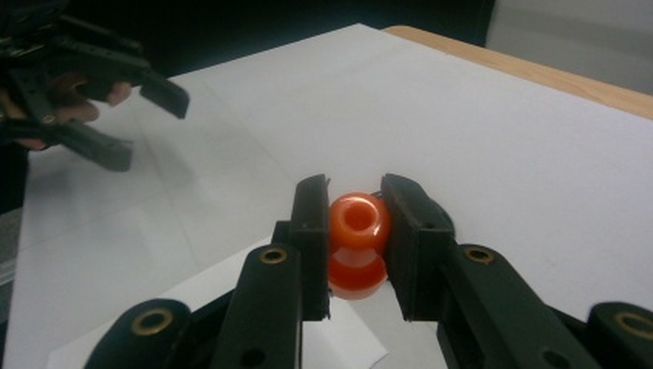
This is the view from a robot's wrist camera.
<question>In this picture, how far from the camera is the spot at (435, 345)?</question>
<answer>around 6.7 inches</answer>
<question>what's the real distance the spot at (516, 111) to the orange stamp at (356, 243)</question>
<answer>around 12.4 inches</answer>
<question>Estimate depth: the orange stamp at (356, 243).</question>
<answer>around 3.6 inches</answer>
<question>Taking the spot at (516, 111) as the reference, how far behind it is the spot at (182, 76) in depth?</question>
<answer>around 5.1 inches</answer>
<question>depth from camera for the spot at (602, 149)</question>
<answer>around 10.9 inches</answer>
